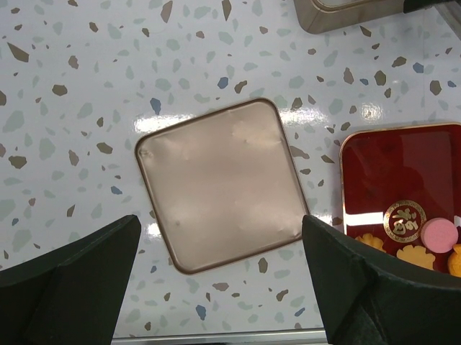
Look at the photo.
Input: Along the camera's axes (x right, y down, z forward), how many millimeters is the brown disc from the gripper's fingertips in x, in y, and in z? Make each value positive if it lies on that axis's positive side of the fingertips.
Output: [226, 35, 209]
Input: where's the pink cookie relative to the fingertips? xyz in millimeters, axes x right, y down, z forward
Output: [267, 48, 203]
